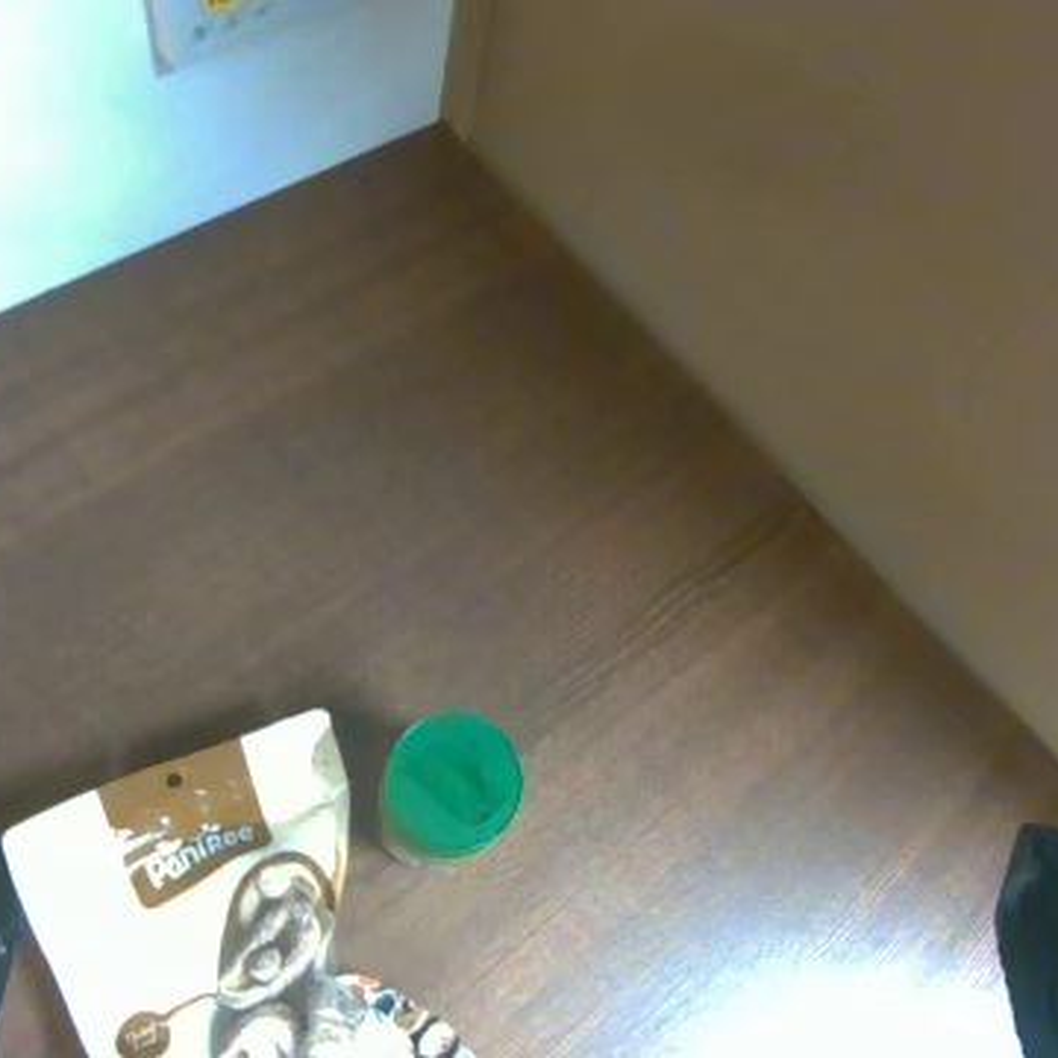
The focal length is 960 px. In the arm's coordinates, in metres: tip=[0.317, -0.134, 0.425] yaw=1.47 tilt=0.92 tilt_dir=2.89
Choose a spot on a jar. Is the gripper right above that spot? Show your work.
Jar: pixel (454, 786)
Where the gripper would land: (352, 983)
Offset right in the image ≈ 0.038 m
Offset up in the image ≈ 0.083 m
Image right, in the arm's axes = (cos(yaw), sin(yaw)) = (cos(1.47), sin(1.47)) = (0.101, 0.995)
Image up, in the arm's axes = (-sin(yaw), cos(yaw)) = (-0.995, 0.101)
Move = offset right × image right + offset up × image up = 0.038 × (0.101, 0.995) + 0.083 × (-0.995, 0.101) = (-0.079, 0.046) m
Target = tip + move = (0.317, -0.134) + (-0.079, 0.046) = (0.238, -0.088) m
Distance to move = √((-0.079)² + 0.046²) = 0.091 m
Lined up (within 0.02 m)? 0.091 ≥ 0.02, so no
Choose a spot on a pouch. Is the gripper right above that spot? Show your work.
Pouch: pixel (218, 865)
Where the gripper would land: (352, 983)
Offset right in the image ≈ -0.068 m
Offset up in the image ≈ 0.050 m
Image right, in the arm's axes = (cos(yaw), sin(yaw)) = (cos(1.47), sin(1.47)) = (0.101, 0.995)
Image up, in the arm's axes = (-sin(yaw), cos(yaw)) = (-0.995, 0.101)
Move = offset right × image right + offset up × image up = -0.068 × (0.101, 0.995) + 0.050 × (-0.995, 0.101) = (-0.057, -0.063) m
Target = tip + move = (0.317, -0.134) + (-0.057, -0.063) = (0.260, -0.197) m
Distance to move = √((-0.057)² + (-0.063)²) = 0.085 m
Lined up (within 0.02 m)? 0.085 ≥ 0.02, so no
